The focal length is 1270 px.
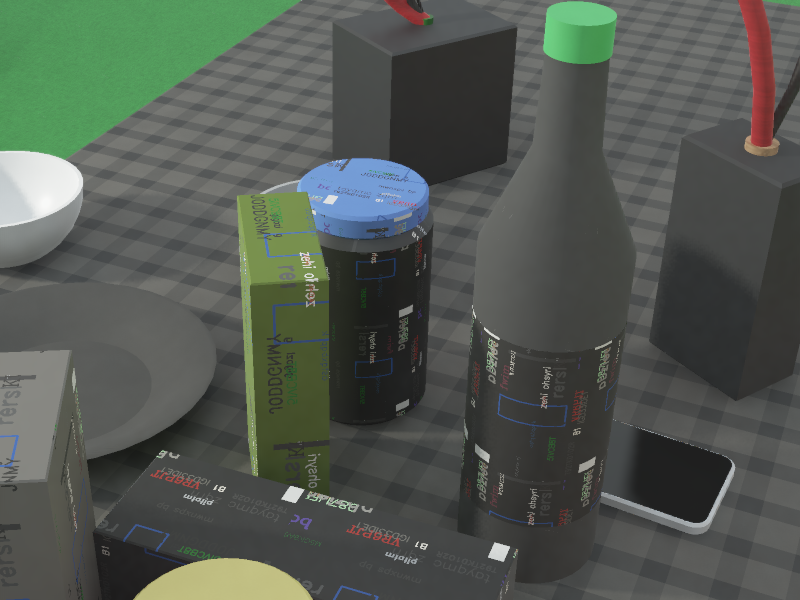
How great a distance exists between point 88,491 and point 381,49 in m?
0.488

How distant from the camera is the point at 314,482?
675 millimetres

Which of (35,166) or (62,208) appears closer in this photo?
(62,208)

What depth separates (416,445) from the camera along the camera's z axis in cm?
77.1

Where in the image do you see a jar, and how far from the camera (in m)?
[374,284], 0.724 m

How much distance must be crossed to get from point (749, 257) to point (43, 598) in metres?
0.458

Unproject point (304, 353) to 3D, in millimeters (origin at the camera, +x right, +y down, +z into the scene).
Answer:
(-47, 26, 629)

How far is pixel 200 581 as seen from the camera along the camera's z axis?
528 mm

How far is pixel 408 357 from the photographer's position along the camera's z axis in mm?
765

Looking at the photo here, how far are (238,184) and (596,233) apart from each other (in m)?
0.529

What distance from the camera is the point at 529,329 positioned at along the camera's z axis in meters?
0.591

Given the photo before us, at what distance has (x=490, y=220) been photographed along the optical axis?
600 millimetres

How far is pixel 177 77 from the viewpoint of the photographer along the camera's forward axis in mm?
3021

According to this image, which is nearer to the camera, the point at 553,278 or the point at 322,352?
the point at 553,278

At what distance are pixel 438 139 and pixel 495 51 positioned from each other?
0.276 ft

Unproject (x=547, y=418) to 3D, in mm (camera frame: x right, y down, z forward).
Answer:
(71, 57, 616)

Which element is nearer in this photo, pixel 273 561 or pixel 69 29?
pixel 273 561

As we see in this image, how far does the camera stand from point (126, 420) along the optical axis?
777 mm
